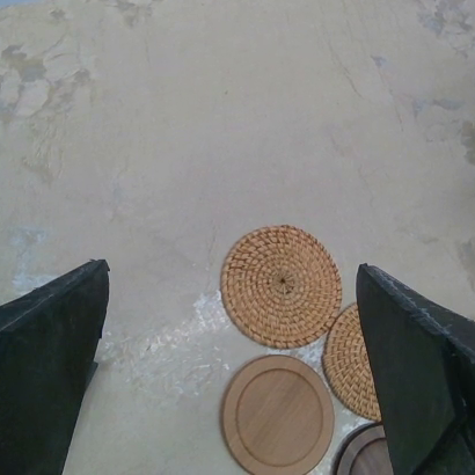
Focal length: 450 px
| TCP advance needed to reach the woven coaster at x=280, y=285 | 12.6 centimeters. |
| end effector lateral offset to the woven coaster at x=280, y=285 | 3.0 centimeters right. |
